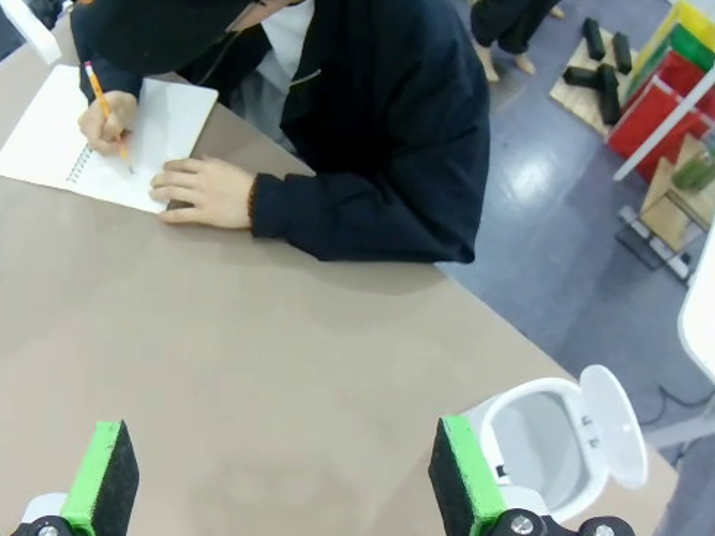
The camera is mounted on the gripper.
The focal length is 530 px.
Guess how far the spot at pixel (525, 164) is from the lens. (in cm) Round it. Use a full sentence.
The estimated depth of the spot at pixel (525, 164) from the camera is 193 centimetres.
How far back from the spot at pixel (73, 296) is the spot at pixel (708, 270) along the optical axis (cm)? Round it. Use a full sentence.
Taking the spot at pixel (73, 296) as the reference, the spot at pixel (708, 270) is farther away by 19 centimetres.
Please verify whether the lens is less than 81 centimetres from the spot at pixel (210, 259).
yep
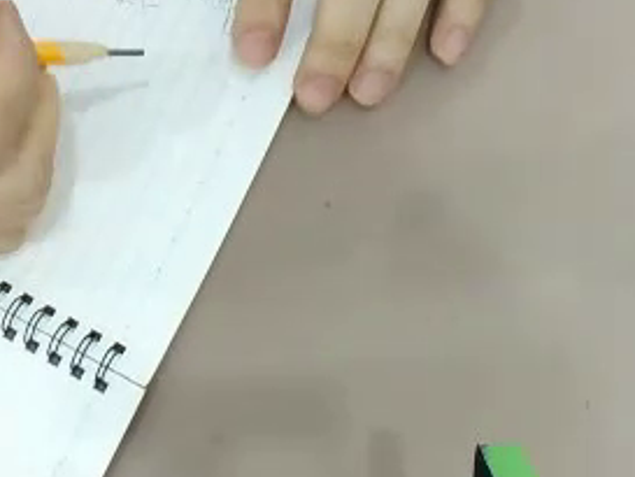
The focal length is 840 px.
Guess how far the spot at pixel (501, 94) is from the lens. (in cm) Round it. Use a full sentence.
The estimated depth of the spot at pixel (501, 94) from the camera is 25 centimetres.
Please verify whether the lens is less than 31 centimetres from the spot at pixel (452, 210).
yep
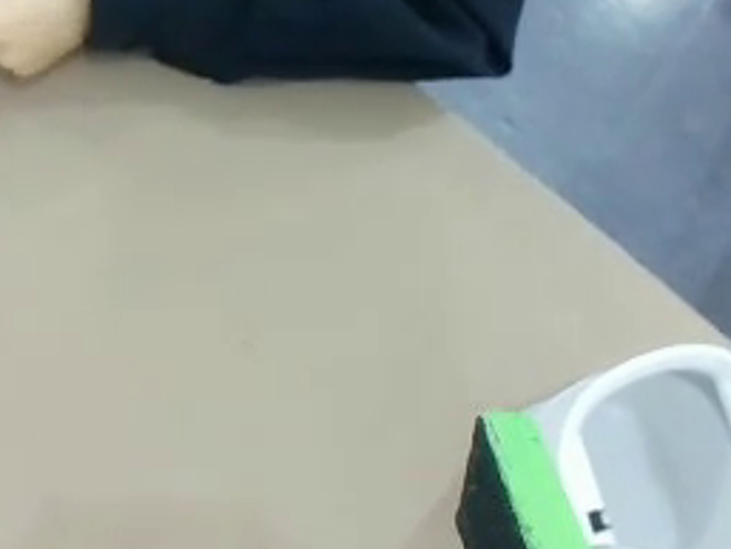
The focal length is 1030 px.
Guess how far the spot at pixel (118, 359) is from the lens. (in cm) Round it. Use a full sentence.
The estimated depth of the spot at pixel (118, 359) from the camera is 58 centimetres.
Please verify whether the lens is less than 30 centimetres from the spot at pixel (132, 541).
nope
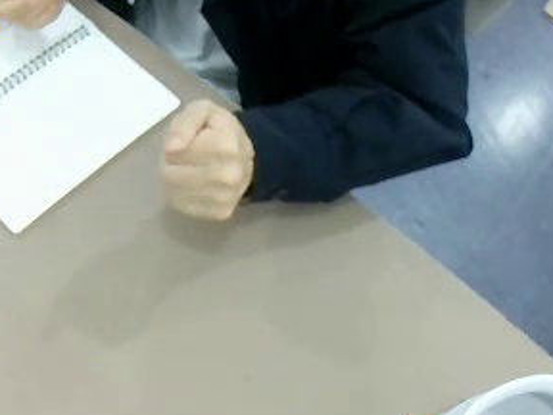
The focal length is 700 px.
Guess how far the spot at pixel (244, 335) is from the lens. (in cm) Round it. Use a full sentence.
The estimated depth of the spot at pixel (244, 335) from the camera is 60 centimetres.
Please verify whether the lens is less than 30 centimetres from the spot at pixel (79, 408).
nope
